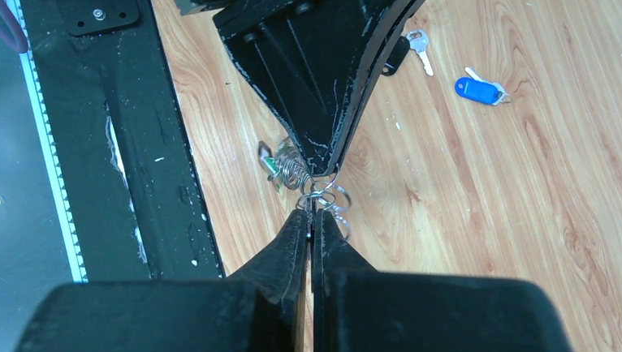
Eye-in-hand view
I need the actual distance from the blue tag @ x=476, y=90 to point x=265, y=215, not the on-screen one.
~10.3 in
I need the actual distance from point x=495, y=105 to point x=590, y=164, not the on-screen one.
~5.0 in
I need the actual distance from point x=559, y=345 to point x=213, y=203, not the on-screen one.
~13.0 in
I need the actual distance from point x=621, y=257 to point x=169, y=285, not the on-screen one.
~19.7 in
